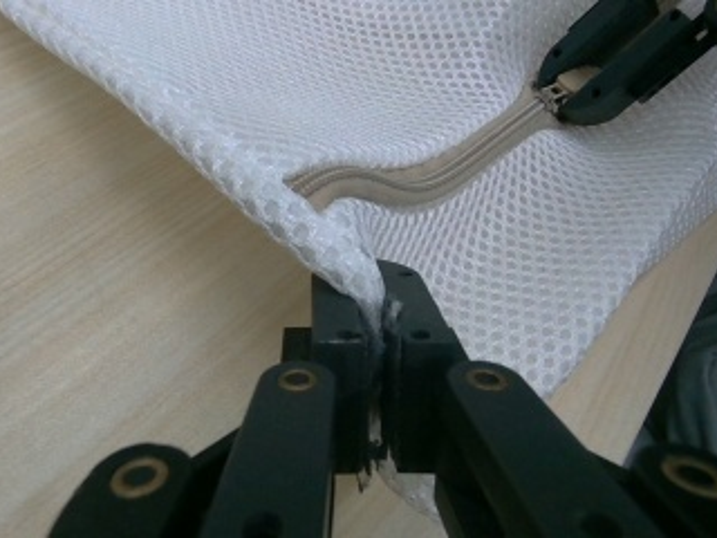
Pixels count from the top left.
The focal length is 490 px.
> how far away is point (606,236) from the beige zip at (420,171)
Around 0.062 metres.
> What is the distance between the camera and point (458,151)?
Around 0.164 metres.
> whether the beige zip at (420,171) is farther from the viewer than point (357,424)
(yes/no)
Yes.
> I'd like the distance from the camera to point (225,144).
Around 0.093 metres.
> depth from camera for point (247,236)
Around 0.146 metres.
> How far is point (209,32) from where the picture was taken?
Around 0.168 metres.
